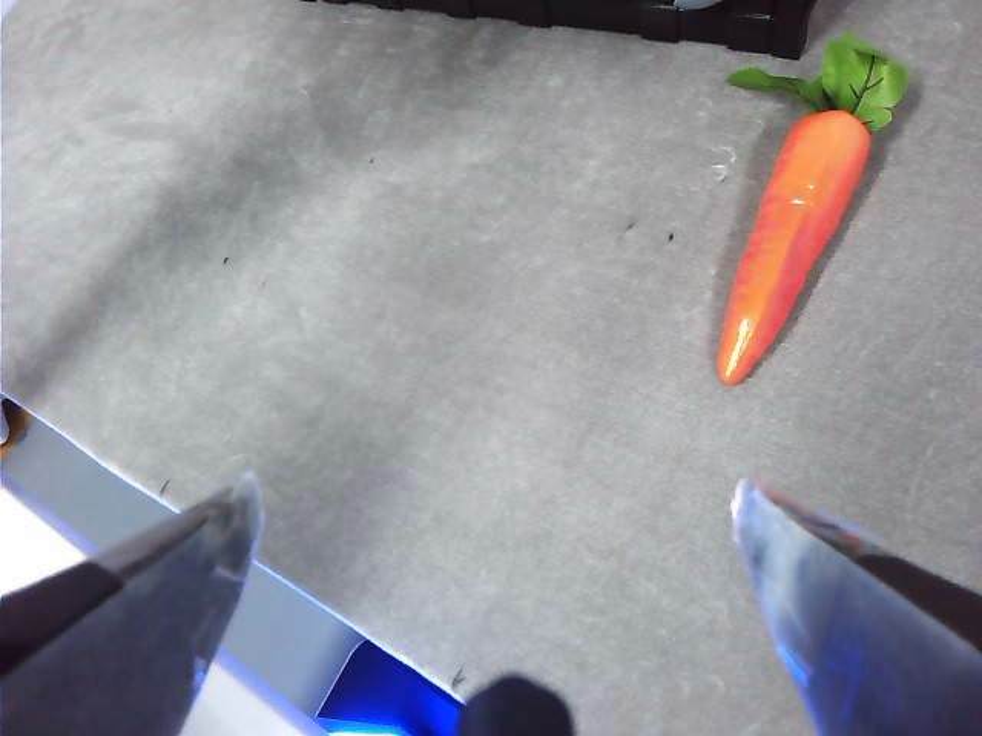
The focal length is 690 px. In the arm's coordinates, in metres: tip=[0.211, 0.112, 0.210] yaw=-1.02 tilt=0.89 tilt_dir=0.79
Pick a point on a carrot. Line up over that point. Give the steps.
Carrot: pixel (792, 230)
Going straight down, the gripper lands at: (627, 630)
Gap right in the image ≈ 0.094 m
Gap up in the image ≈ 0.168 m
Image right, in the arm's axes = (cos(yaw), sin(yaw)) = (cos(-1.02), sin(-1.02)) = (0.523, -0.852)
Image up, in the arm's axes = (-sin(yaw), cos(yaw)) = (0.852, 0.523)
Move = gap right × image right + gap up × image up = 0.094 × (0.523, -0.852) + 0.168 × (0.852, 0.523) = (0.192, 0.008) m
Goal = tip + move = (0.211, 0.112) + (0.192, 0.008) = (0.403, 0.120) m
Length of the move = √(0.192² + 0.008²) = 0.192 m
Lined up before the move (within 0.02 m)? 0.192 ≥ 0.02, so no
